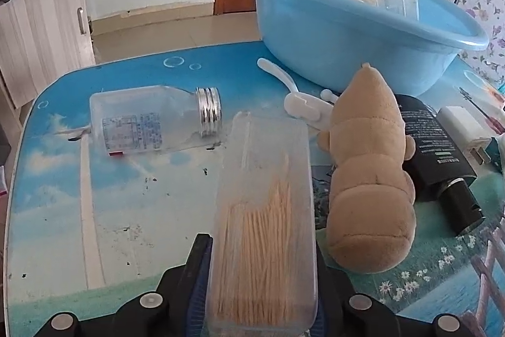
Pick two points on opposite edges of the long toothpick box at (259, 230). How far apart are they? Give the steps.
Real span ≈ 3.2 cm
Opposite edges: (213, 227), (314, 234)
Apparent span = √((314 - 213)² + (234 - 227)²) = 101 px
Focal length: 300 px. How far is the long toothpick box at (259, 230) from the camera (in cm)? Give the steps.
Depth = focal length × real span / apparent span = 300 × 3.2 / 101 = 9.5 cm
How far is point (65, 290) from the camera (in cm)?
12.0
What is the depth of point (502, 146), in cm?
18.0
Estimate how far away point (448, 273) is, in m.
0.146
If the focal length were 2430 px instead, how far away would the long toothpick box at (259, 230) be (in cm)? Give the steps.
Depth = focal length × real span / apparent span = 2430 × 3.2 / 101 = 77.0 cm
